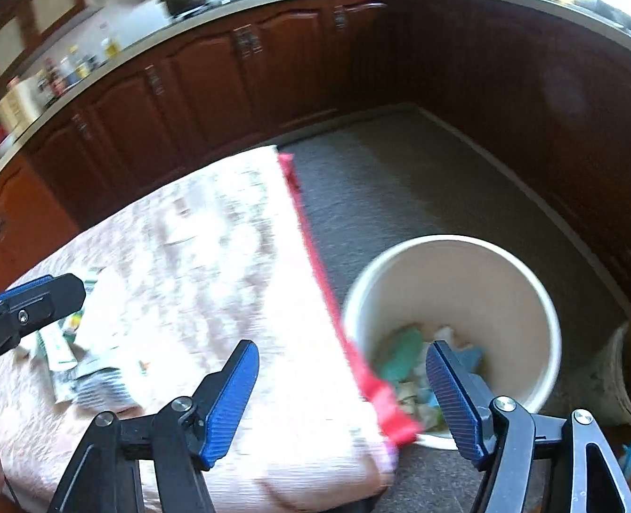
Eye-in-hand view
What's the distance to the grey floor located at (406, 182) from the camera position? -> Close to 112.8 cm.
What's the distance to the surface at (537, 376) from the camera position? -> Close to 25.4 cm.
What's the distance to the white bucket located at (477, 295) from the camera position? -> Close to 40.5 cm.
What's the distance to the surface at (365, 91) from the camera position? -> Close to 134.6 cm.
